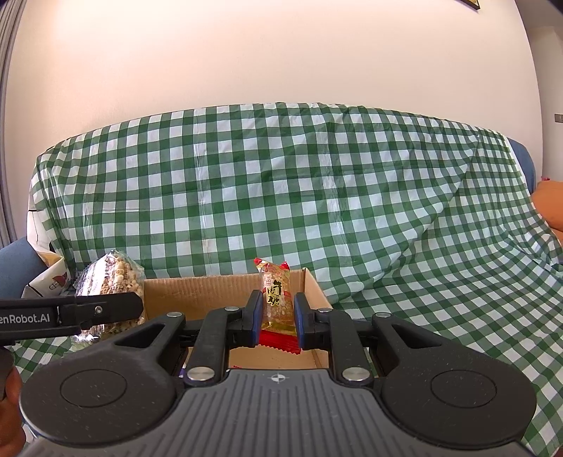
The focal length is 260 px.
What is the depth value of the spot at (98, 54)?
About 58.9 cm.
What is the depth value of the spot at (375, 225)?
About 63.4 cm.
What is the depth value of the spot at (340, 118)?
About 64.9 cm.
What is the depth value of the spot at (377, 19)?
About 68.5 cm.
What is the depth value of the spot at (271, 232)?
About 62.7 cm.
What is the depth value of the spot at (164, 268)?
About 56.2 cm.
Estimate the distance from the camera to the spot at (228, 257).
About 60.1 cm.
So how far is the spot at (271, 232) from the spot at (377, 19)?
About 89.0 cm.
